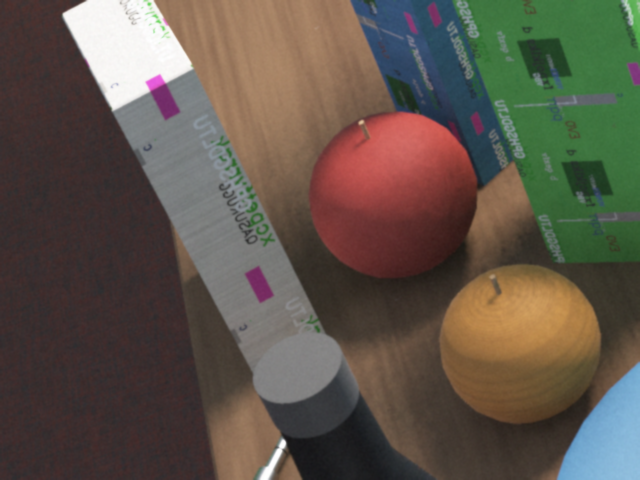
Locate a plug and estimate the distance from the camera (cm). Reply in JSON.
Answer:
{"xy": [273, 462], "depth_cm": 96.9}

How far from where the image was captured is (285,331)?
101.9 cm

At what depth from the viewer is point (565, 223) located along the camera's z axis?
0.988 metres

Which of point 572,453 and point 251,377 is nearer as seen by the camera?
point 572,453

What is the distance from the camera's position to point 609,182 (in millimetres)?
960

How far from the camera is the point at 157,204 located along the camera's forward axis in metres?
2.479

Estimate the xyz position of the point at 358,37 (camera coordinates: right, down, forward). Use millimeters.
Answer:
(22, -114, 1198)

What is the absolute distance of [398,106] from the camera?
1.081m

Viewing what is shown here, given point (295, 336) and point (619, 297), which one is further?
point (619, 297)

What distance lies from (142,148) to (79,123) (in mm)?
1736

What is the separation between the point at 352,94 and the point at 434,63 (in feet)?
0.491

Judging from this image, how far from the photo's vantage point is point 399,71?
3.451ft

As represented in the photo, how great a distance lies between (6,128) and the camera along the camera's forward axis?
2.701 m

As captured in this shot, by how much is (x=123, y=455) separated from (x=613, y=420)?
1335 mm

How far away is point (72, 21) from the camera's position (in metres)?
0.980

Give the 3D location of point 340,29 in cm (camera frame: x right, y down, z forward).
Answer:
(1.2, -12.0, 120.9)

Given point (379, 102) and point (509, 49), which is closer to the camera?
point (509, 49)

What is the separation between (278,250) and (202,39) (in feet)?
0.954
